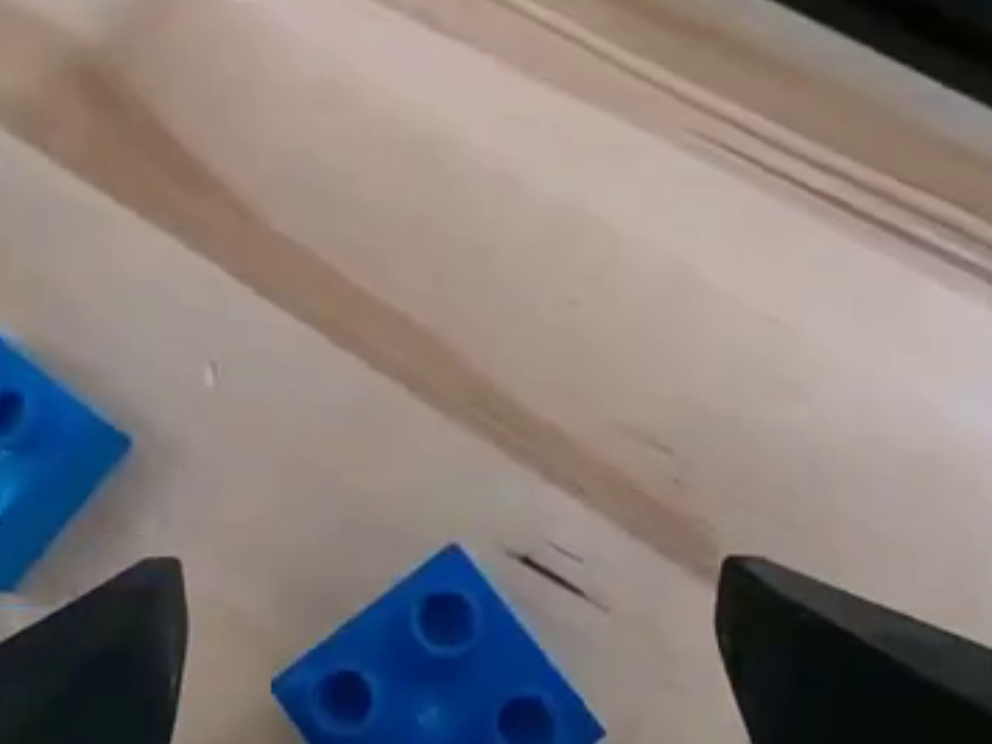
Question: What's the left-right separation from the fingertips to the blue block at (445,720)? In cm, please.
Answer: left by 0.2 cm

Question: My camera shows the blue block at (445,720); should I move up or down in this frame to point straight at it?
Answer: down

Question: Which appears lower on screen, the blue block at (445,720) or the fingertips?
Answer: the blue block at (445,720)

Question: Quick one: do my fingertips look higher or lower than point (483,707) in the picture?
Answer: higher

